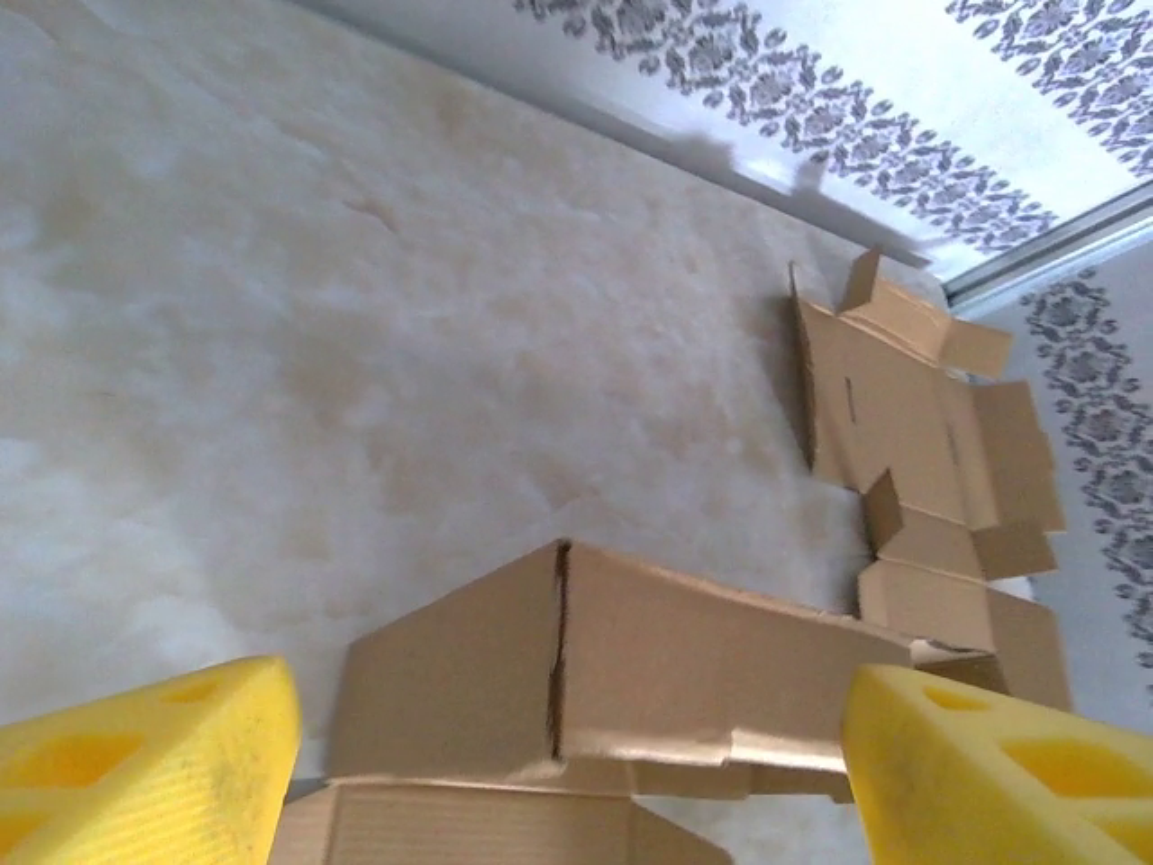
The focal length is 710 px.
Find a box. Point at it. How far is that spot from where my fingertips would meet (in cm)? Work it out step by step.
Where the fingertips would meet: pixel (570, 697), depth ≈ 9.4 cm
Box: pixel (946, 455), depth ≈ 60.8 cm
Ahead = object depth - fingertip depth = 60.8 - 9.4 = 51.4 cm
Right of the fingertips ≈ 32.9 cm
Down from the fingertips ≈ -2.0 cm
Distance = sqrt(ahead^2 + right^2 + down^2) = sqrt(51.4^2 + 32.9^2 + (-2.0)^2) = 61.1 cm
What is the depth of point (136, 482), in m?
0.259
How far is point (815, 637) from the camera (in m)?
0.215
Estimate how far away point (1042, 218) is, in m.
0.668
